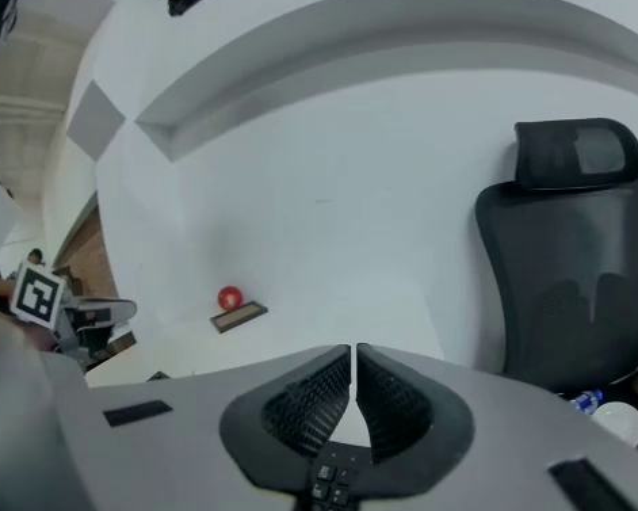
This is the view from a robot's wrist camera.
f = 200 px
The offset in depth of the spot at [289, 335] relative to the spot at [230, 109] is -8.5 centimetres.
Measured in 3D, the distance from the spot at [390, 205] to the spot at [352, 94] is 34.6 centimetres.
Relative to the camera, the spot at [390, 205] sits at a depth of 52.5 centimetres.
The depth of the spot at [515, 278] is 37.6 centimetres.
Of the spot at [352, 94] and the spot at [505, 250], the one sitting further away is the spot at [352, 94].
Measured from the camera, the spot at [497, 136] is 36.9 centimetres away.
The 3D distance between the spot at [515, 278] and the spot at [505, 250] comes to 7.9 centimetres.
